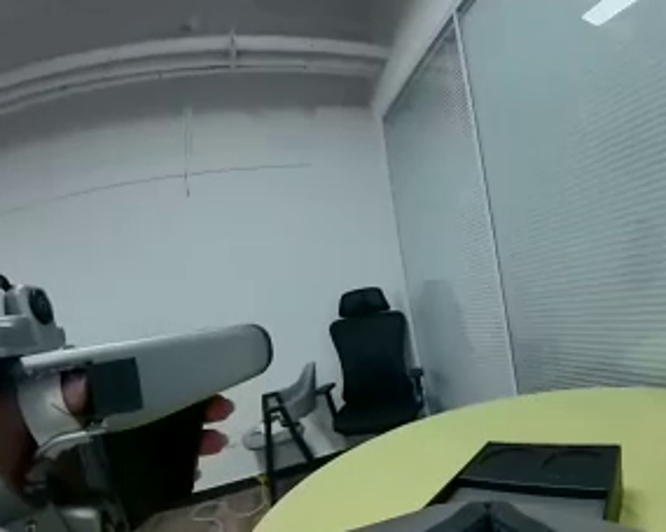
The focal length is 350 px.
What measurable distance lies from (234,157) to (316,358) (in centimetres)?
149.6

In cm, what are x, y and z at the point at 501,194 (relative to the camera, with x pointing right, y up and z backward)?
(61.8, 29.5, -125.1)

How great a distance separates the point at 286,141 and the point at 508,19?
182.0 cm

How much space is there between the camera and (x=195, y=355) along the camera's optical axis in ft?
0.50

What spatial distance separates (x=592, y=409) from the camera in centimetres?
57.3

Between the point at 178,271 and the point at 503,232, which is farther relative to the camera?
the point at 178,271

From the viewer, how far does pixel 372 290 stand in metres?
2.44

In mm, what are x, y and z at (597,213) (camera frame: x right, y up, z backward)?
(707, 178, -794)

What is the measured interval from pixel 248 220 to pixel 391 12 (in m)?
1.69

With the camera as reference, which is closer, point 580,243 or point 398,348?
point 580,243

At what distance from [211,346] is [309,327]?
2.37 meters

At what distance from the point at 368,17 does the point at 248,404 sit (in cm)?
297.1

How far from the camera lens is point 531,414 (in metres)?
0.66

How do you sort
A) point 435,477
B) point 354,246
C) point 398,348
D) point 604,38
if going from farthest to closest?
point 354,246, point 398,348, point 604,38, point 435,477

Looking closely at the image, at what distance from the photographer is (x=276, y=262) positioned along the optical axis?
100.21 inches

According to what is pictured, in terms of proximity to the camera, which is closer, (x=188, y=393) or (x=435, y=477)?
(x=188, y=393)

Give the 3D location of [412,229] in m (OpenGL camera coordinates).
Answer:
(0.469, 0.229, -2.159)

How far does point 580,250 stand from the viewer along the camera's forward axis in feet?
2.83

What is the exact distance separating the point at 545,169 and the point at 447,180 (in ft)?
2.25

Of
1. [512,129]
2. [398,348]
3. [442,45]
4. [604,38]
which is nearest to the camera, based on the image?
[604,38]

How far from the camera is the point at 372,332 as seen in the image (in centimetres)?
232.9

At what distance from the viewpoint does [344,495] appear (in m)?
0.55

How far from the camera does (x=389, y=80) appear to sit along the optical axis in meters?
2.36
